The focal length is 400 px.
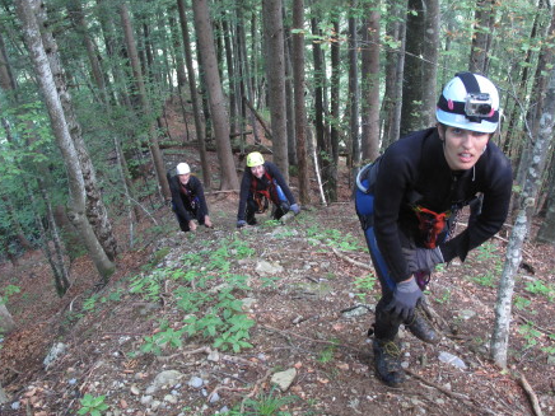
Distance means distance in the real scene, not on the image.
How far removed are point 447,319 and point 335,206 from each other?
6204 mm

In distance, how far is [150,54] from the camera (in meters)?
21.8

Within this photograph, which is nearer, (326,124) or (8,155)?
(8,155)

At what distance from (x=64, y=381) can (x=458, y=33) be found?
6719 millimetres

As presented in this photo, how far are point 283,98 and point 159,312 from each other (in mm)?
5933

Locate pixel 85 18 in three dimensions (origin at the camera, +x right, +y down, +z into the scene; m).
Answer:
(-5.51, -5.45, 11.94)

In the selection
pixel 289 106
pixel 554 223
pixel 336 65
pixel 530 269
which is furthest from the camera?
pixel 289 106

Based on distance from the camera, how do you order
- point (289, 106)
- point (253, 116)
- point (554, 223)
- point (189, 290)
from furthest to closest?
point (253, 116) → point (289, 106) → point (554, 223) → point (189, 290)

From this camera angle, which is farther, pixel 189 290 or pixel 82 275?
pixel 82 275

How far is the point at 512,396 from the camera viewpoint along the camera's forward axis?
11.5 feet

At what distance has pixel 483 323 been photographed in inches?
179

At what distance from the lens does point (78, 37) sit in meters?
12.6

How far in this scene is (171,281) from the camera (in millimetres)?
5933

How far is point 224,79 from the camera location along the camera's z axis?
83.1 ft

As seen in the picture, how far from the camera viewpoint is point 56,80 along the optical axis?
8586mm

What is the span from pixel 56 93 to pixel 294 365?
701 centimetres

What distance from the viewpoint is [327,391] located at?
3.49 metres

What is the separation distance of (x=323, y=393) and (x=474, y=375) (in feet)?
4.82

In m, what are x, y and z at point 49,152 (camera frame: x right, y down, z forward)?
(-6.76, -1.64, 12.17)

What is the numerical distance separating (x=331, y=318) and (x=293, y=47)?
6.72m

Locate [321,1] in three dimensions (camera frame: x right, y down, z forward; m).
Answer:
(1.11, -5.13, 10.19)

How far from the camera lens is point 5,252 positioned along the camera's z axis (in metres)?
19.7
